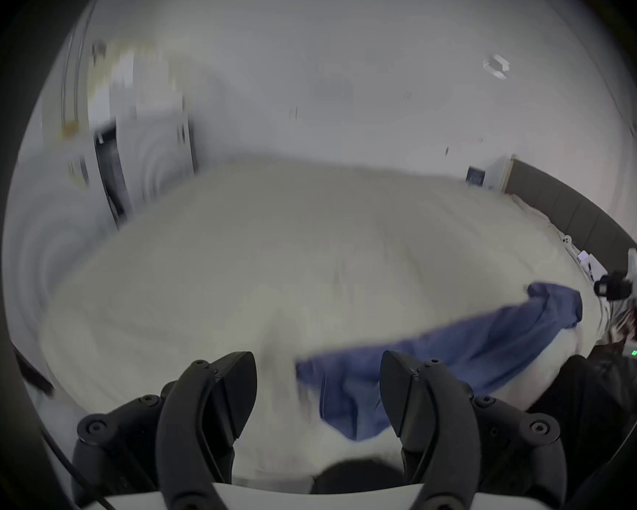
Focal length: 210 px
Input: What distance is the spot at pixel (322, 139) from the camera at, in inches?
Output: 42.7 inches
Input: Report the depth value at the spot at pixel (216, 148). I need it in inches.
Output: 42.8 inches
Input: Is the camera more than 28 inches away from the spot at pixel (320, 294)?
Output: no
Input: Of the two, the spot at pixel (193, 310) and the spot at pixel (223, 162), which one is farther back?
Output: the spot at pixel (223, 162)
